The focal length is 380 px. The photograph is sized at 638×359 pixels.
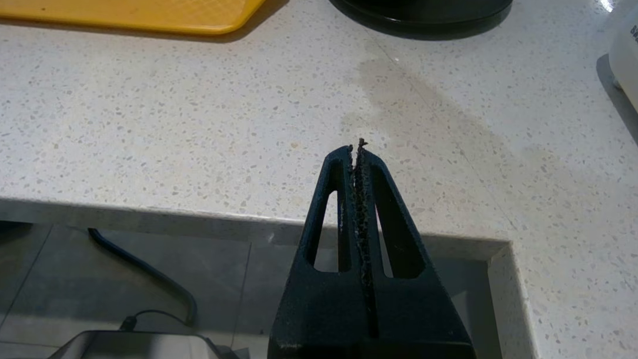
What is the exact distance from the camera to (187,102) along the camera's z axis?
0.29 m

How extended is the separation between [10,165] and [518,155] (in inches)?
14.26

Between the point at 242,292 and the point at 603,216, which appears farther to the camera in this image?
the point at 242,292

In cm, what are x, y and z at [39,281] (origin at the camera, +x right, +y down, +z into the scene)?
(-78.4, 28.6, 105.0)

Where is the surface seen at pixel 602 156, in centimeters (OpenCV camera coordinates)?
(21.7, -1.7, 28.8)

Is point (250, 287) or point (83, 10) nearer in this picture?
point (83, 10)

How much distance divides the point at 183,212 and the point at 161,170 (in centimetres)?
3.7

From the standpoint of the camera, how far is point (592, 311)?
8.92 inches

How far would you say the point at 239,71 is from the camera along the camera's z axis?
31.5 centimetres

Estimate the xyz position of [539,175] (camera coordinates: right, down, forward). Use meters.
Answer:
(0.161, -0.003, 0.276)

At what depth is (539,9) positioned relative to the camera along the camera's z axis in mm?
386

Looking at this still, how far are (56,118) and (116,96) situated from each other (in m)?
0.04

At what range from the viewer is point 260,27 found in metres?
0.34

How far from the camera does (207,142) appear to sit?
0.898ft

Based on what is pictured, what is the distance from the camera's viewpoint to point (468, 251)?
255 millimetres

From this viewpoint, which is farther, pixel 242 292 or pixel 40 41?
pixel 242 292

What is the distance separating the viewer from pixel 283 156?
27.0cm

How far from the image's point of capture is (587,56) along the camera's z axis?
0.35 meters

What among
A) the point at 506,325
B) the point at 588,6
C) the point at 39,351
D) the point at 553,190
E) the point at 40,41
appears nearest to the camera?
the point at 506,325

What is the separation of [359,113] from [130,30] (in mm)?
219

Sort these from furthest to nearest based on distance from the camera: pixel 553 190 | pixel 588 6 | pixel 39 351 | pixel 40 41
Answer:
pixel 39 351 → pixel 588 6 → pixel 40 41 → pixel 553 190
